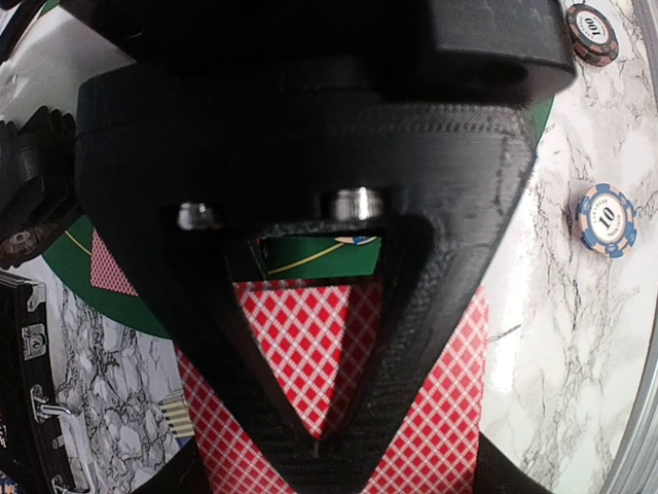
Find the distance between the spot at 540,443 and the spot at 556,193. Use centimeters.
15.5 cm.
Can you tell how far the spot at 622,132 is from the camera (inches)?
6.3 in.
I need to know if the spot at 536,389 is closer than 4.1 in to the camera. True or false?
False.
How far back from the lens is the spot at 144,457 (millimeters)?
209 mm.
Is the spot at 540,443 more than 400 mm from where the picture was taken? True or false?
False.
